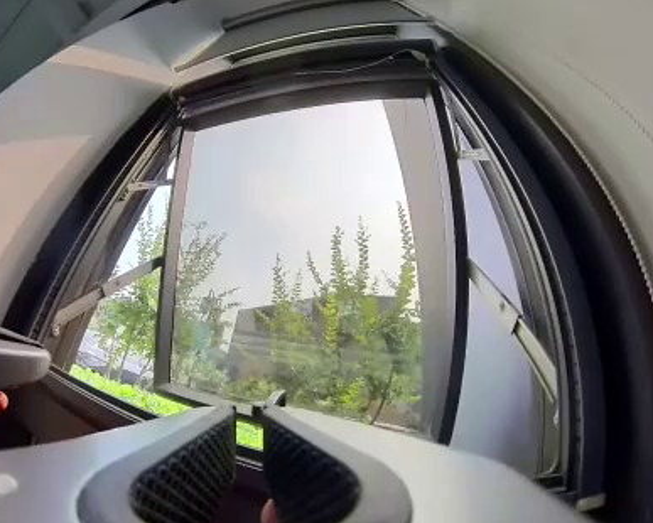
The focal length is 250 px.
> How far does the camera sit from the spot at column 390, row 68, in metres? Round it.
0.55 m
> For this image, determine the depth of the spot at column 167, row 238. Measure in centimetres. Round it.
57 cm
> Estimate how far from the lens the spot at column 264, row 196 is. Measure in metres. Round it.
0.60 m
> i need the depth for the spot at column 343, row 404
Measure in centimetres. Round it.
51 cm
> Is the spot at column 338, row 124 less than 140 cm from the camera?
yes
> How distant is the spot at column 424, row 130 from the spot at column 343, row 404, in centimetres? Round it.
64 cm
